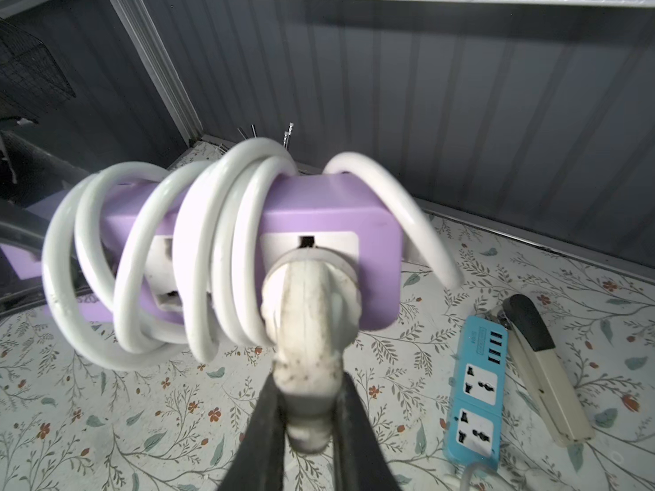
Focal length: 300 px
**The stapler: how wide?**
5.1 centimetres

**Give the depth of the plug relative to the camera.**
8.1 centimetres

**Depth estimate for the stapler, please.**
33.9 centimetres

